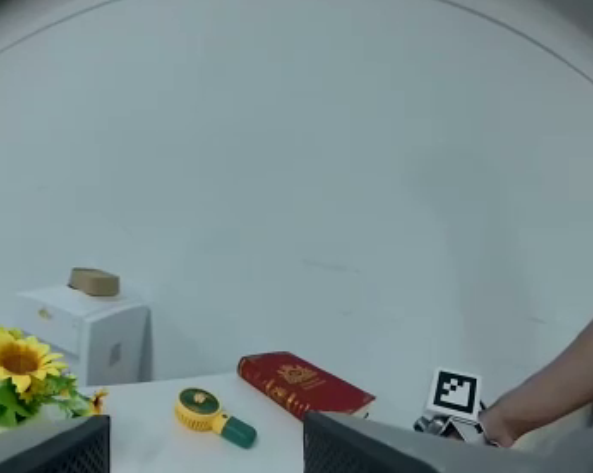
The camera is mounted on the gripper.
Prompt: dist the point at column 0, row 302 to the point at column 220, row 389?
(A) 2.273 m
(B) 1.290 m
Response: (B)

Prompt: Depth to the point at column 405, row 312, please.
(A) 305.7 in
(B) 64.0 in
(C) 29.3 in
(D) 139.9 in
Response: (C)

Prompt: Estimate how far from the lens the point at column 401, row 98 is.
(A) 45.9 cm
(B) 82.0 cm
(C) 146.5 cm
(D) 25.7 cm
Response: (B)

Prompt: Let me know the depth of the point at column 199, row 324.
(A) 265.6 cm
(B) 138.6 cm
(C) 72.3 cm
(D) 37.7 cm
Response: (C)

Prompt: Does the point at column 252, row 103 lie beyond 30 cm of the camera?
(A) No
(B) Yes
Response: (B)

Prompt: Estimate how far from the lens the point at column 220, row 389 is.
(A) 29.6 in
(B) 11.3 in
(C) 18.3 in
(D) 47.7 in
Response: (C)

